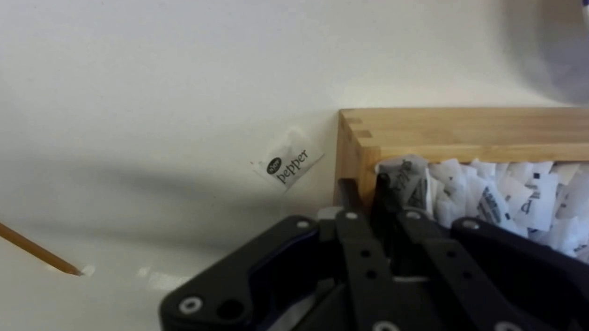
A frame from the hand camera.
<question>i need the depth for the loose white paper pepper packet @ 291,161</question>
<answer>Roughly 21.3 cm</answer>
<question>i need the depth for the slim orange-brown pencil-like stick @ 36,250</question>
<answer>Roughly 22.8 cm</answer>
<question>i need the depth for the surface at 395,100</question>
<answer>Roughly 20.1 cm</answer>
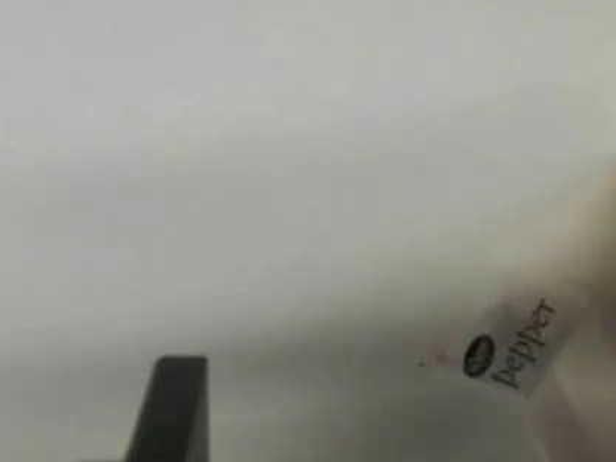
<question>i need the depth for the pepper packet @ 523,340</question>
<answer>Roughly 26.6 cm</answer>
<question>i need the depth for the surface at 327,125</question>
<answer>Roughly 23.9 cm</answer>
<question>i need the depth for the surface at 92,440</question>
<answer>Roughly 27.3 cm</answer>
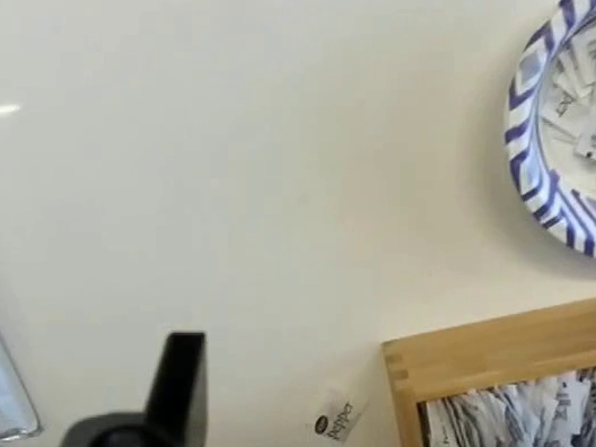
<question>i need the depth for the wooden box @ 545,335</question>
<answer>Roughly 43.7 cm</answer>
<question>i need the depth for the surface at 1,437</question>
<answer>Roughly 47.1 cm</answer>
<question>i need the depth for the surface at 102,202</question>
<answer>Roughly 44.0 cm</answer>
